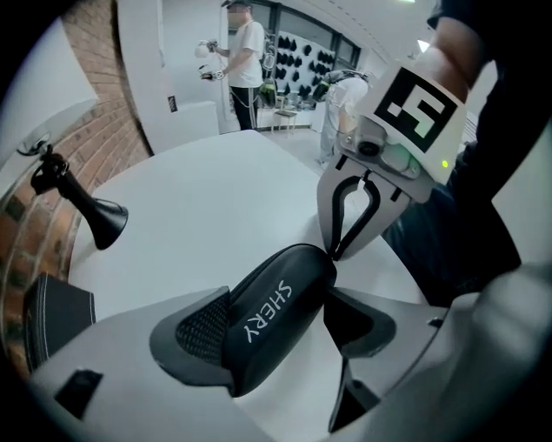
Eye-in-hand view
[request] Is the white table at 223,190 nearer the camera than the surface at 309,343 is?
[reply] No
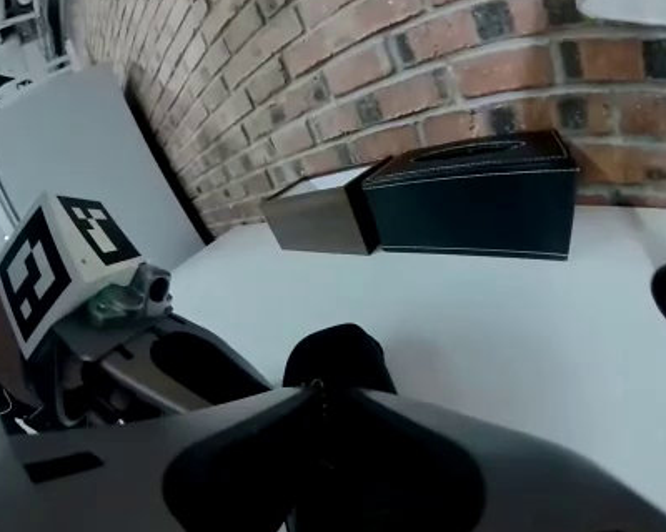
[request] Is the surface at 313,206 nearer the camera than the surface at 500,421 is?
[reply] No
